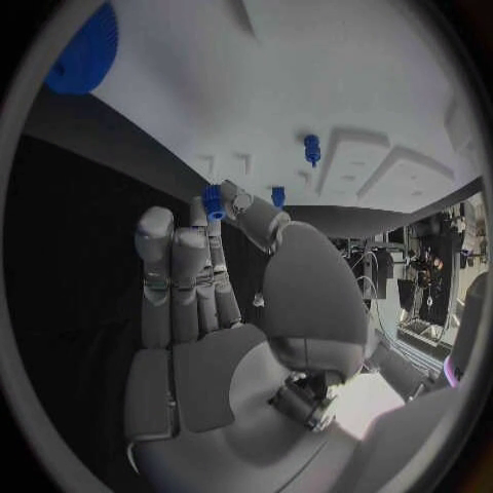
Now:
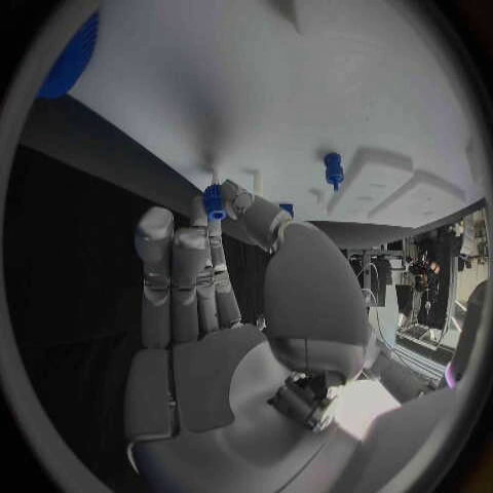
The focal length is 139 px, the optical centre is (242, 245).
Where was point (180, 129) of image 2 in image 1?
[181, 122]
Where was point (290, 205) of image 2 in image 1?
[281, 189]
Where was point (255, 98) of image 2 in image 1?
[239, 94]
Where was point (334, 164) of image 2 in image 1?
[313, 145]
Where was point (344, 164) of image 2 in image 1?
[322, 144]
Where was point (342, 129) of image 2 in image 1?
[315, 113]
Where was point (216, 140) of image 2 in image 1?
[211, 129]
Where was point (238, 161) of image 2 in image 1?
[231, 147]
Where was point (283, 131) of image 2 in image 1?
[265, 119]
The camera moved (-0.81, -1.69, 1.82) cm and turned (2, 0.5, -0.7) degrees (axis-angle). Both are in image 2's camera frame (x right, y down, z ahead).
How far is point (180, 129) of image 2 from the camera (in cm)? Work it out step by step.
Same point in image 1: (181, 122)
Lens distortion: too large to triangulate
Depth by eye ≈ 7.7 cm
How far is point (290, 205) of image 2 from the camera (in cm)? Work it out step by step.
Same point in image 1: (281, 189)
Lens distortion: too large to triangulate
Depth by eye ≈ 18.2 cm
